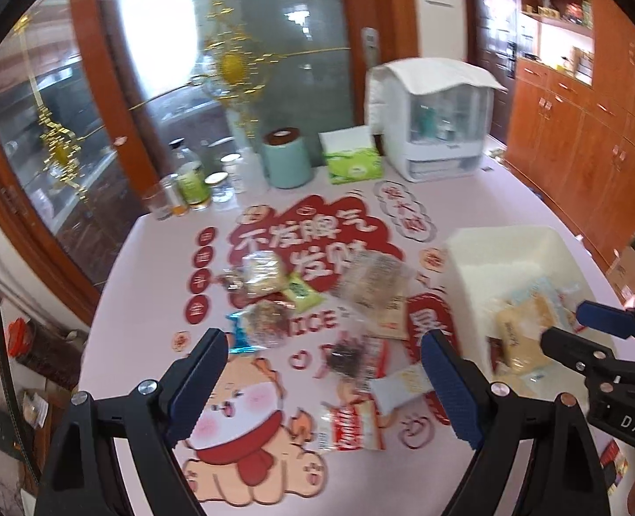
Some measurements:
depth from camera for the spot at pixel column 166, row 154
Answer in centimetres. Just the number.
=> 62.7
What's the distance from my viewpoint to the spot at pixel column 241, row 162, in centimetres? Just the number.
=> 60.0
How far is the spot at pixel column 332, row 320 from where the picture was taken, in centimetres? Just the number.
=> 39.9
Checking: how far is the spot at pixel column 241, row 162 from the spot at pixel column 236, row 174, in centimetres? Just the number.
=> 4.0
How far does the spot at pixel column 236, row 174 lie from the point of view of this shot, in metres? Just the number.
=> 0.627
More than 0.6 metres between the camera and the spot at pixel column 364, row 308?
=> Nope
